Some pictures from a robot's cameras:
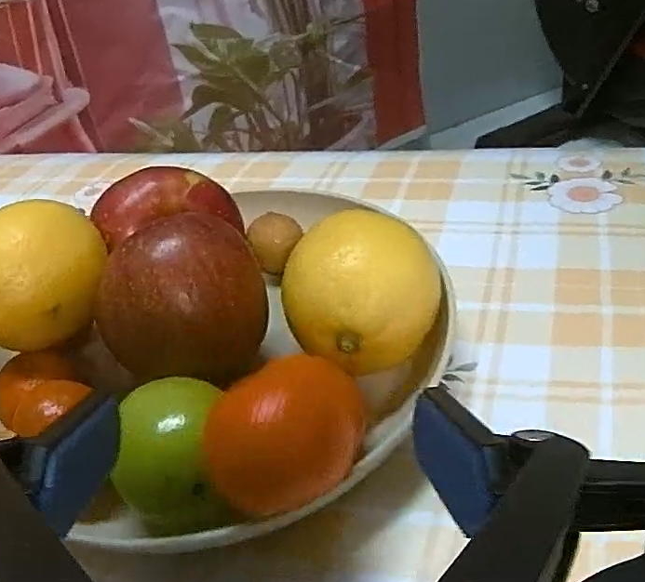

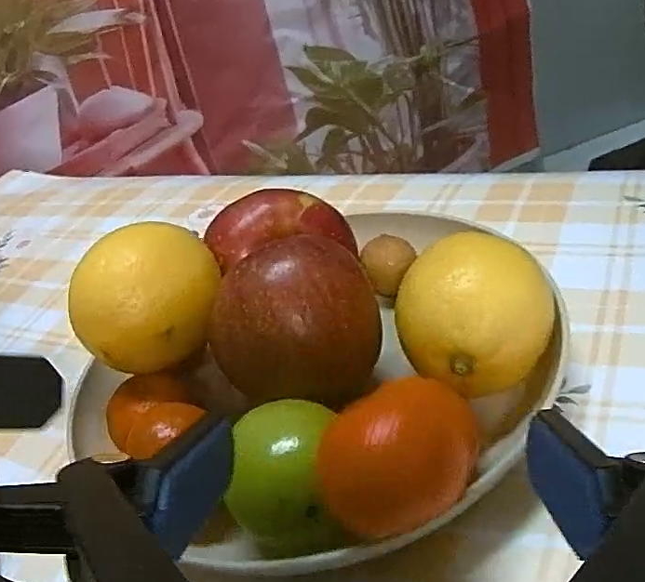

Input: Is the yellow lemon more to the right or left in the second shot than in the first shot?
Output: right
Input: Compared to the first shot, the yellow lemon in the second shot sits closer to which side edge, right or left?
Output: right
